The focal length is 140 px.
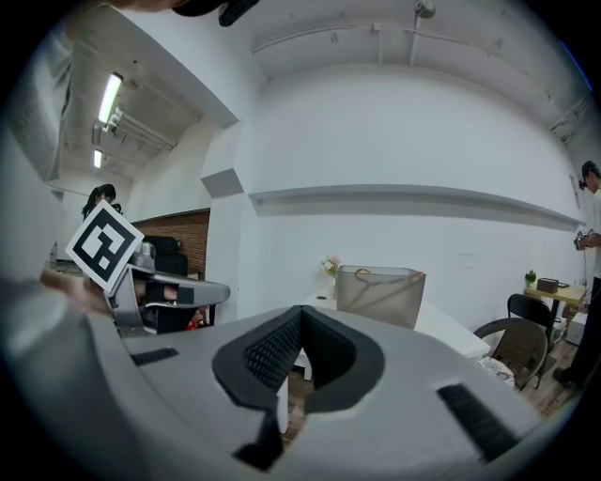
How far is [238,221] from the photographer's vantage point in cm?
101.2

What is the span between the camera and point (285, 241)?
108.2 cm

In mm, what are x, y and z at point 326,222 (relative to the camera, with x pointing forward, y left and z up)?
(1008, -178, 103)

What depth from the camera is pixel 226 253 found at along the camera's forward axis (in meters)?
1.01

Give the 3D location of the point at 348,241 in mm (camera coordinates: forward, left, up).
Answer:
(943, -324, -37)

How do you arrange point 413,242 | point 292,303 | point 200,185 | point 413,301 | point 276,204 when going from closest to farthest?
point 413,301
point 413,242
point 292,303
point 276,204
point 200,185

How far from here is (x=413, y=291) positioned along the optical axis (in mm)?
432

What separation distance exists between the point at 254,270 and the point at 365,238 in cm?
88.8

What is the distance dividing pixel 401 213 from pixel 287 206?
847 mm

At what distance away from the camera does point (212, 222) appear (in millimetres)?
1105

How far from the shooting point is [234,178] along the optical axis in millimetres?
959

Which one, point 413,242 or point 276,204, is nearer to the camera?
point 413,242

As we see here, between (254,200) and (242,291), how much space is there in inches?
29.06

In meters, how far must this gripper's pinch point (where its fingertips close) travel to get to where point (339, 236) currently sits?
0.90

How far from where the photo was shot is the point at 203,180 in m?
1.03

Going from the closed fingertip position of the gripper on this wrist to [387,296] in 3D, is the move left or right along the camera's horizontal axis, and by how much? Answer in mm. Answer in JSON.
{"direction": "right", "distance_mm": 343}

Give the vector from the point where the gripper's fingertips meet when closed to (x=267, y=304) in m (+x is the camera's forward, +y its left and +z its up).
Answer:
(0.954, 0.272, -0.499)

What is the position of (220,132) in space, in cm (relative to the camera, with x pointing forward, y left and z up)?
(104.3, 76.3, 97.1)

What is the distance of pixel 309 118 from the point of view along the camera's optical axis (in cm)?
97.9

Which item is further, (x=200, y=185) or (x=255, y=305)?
(x=200, y=185)

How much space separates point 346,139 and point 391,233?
724mm

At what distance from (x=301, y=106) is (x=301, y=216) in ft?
3.39

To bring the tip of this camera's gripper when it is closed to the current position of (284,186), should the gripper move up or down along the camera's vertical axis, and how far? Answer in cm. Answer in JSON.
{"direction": "up", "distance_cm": 40.6}

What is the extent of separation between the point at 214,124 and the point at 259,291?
225.1 cm

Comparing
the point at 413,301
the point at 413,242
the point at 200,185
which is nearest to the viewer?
the point at 413,301

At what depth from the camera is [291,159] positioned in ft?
3.20

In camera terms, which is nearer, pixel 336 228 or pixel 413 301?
pixel 413 301
